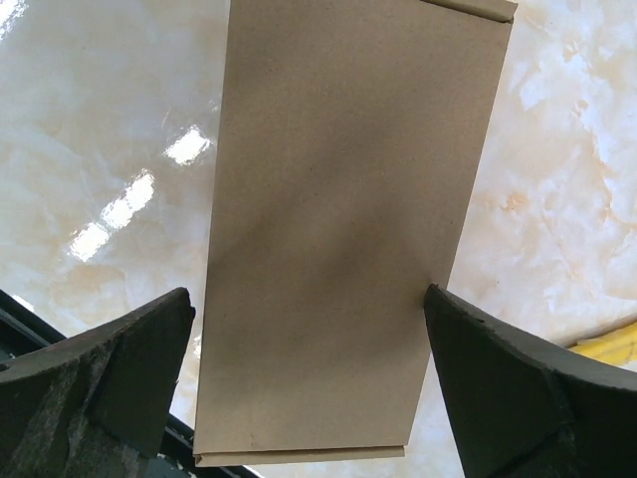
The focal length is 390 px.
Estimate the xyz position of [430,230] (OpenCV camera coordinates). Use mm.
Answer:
(41, -4, 144)

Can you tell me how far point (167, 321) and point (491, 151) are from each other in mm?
169

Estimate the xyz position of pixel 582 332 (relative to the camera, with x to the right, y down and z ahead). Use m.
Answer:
(0.167, 0.057, 0.243)

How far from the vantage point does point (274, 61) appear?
119mm

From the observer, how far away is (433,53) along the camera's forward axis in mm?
128

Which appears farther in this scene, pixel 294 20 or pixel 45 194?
pixel 45 194

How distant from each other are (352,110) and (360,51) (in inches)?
0.71

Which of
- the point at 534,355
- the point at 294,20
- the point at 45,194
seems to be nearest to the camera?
the point at 534,355

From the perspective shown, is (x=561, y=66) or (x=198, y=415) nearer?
(x=198, y=415)

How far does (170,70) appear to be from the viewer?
0.519 ft

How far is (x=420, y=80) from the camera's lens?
0.424ft

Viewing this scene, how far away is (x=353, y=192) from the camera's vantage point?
0.442 ft

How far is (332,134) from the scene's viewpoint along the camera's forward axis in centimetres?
12.8

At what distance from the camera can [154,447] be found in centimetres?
11.9

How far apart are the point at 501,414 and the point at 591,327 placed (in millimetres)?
201

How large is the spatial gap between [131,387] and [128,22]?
0.136 metres

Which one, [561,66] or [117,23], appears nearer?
[117,23]

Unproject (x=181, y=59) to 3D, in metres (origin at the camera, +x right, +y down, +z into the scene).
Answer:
(-0.056, -0.075, 0.158)

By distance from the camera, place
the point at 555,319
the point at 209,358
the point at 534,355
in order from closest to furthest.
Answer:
the point at 534,355 < the point at 209,358 < the point at 555,319

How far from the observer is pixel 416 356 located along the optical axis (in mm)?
157

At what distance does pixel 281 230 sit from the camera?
0.436 feet

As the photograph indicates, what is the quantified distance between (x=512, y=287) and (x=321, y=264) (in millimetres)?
139

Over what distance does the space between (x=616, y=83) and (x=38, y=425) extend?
0.884ft
